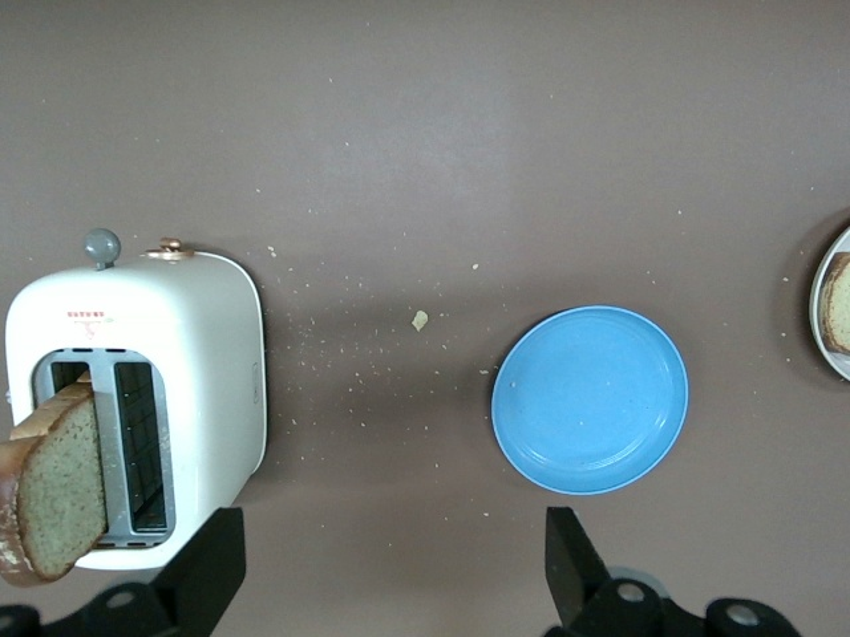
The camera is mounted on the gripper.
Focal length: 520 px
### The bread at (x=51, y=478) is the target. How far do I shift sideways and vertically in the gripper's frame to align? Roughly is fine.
left 9 inches, down 2 inches

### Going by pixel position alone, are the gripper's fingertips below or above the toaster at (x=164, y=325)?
below

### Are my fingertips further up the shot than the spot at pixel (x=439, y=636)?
yes

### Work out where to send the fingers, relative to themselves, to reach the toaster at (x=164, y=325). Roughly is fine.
left 7 inches, up 2 inches, forward 7 inches

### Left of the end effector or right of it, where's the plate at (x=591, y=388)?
right

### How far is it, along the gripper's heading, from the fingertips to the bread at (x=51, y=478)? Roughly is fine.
6 inches

